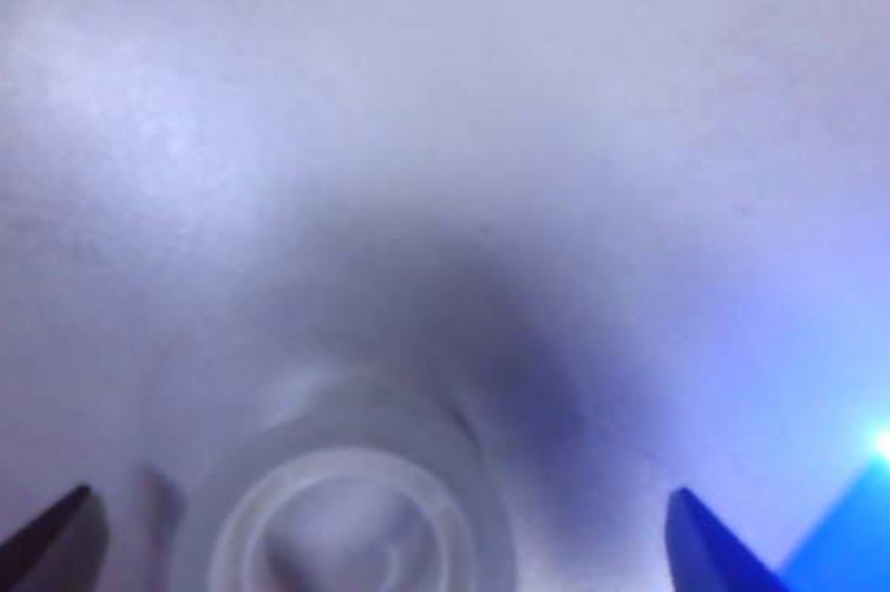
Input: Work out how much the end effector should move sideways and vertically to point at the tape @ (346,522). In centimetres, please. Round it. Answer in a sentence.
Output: The offset is 1 cm left and 2 cm down.
